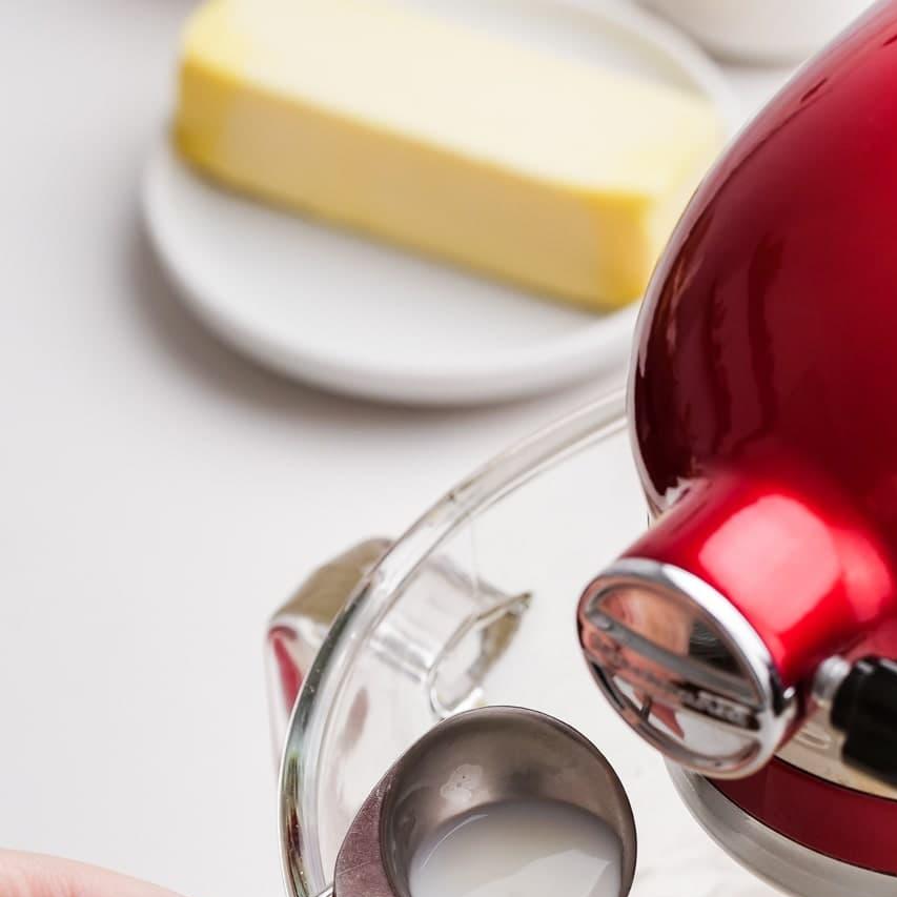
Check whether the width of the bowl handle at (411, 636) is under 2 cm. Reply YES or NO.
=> NO
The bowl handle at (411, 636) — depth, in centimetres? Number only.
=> 75.0
